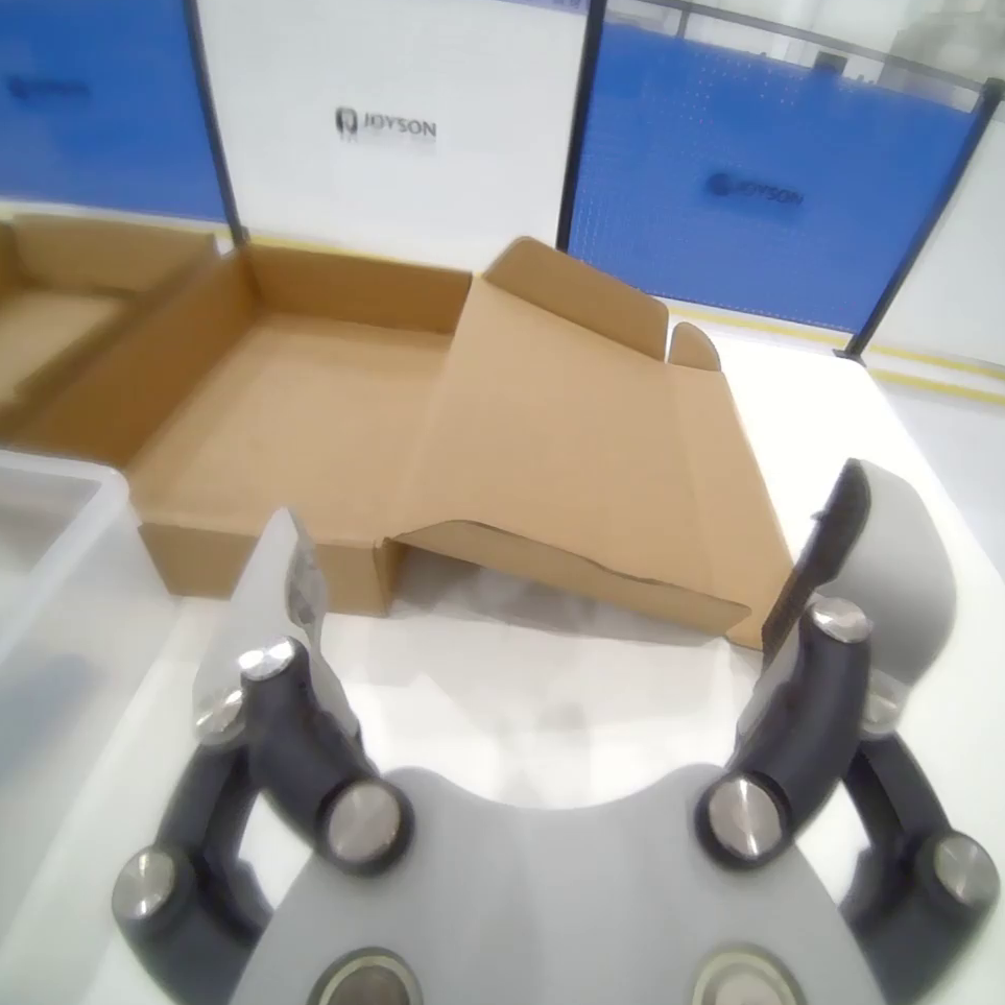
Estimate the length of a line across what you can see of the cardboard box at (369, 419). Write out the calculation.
True size ≈ 49.3 cm
Edges: (62, 393), (750, 452)
Size in the image = √((750 − 62)² + (452 − 393)²) = 691 px
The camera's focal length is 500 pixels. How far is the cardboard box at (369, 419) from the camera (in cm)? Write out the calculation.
Distance = focal length × true size ÷ size in the image = 500 × 49.3 ÷ 691 = 35.7 cm
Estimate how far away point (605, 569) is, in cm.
24.1
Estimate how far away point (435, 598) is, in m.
0.301
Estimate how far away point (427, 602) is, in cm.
29.9
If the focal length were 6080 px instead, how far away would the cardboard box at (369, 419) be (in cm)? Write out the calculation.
Distance = focal length × true size ÷ size in the image = 6080 × 49.3 ÷ 691 = 433.8 cm
